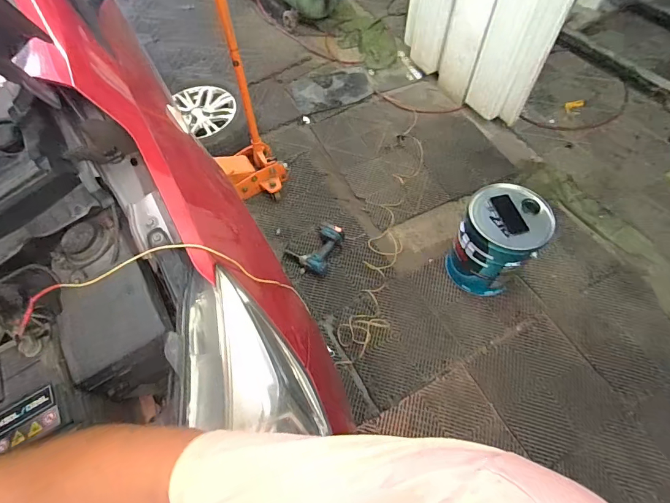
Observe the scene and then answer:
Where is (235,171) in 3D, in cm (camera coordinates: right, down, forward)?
(-47.2, -37.5, 180.1)

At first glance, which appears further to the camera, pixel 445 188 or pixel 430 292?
pixel 445 188

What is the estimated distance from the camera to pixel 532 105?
2.050m

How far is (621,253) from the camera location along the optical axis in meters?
1.692

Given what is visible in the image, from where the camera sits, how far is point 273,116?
2239 millimetres

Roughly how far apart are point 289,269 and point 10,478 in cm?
138.5

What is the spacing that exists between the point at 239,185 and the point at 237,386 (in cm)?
144.9

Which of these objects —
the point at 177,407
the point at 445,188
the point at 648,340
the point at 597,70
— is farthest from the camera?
the point at 597,70

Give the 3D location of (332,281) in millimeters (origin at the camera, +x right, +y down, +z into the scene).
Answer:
(-13, 132, 1681)

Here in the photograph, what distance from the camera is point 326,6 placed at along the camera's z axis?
2465mm

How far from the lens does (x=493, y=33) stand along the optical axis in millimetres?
1877

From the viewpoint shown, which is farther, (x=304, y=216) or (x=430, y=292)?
(x=304, y=216)

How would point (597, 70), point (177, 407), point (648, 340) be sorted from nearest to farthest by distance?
1. point (177, 407)
2. point (648, 340)
3. point (597, 70)

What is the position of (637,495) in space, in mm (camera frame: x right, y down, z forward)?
(948, 765, 1259)

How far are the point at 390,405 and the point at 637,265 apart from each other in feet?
3.871

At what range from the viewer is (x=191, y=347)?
511mm

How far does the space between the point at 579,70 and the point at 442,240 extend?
5.067ft

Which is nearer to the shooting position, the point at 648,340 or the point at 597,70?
the point at 648,340

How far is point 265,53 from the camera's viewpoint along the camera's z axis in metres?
2.455

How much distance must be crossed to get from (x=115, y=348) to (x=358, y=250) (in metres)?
1.284

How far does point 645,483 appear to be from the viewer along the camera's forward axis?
127.3 cm

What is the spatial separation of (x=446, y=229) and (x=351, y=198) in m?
0.475

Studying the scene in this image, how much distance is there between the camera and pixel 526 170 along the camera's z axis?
1.950 meters
